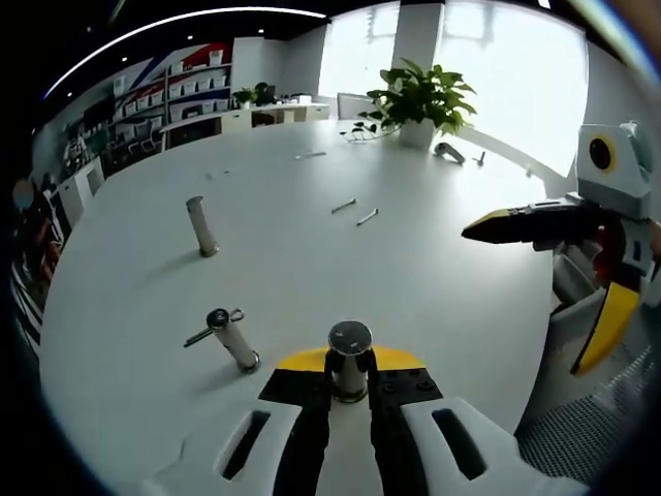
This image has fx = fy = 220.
How far is the surface at (x=294, y=348) located from the surface at (x=250, y=355)? [centimeters] -> I get 3.7cm.
Does the camera see the surface at (x=342, y=317) from a shorter distance than the surface at (x=295, y=397)? Reply YES or NO. -> NO
What distance is the surface at (x=360, y=242) from the camera at? [centimeters] -> Roughly 25.5cm.
I want to know how far the surface at (x=294, y=348) is from the camera. [centimeters] -> It's roughly 15.0cm from the lens.
Estimate depth: the surface at (x=387, y=261). [centimeters] -> Maybe 23.4cm.
is the surface at (x=276, y=133) nearer to camera compared to the surface at (x=250, y=355)
Reply YES or NO. -> NO
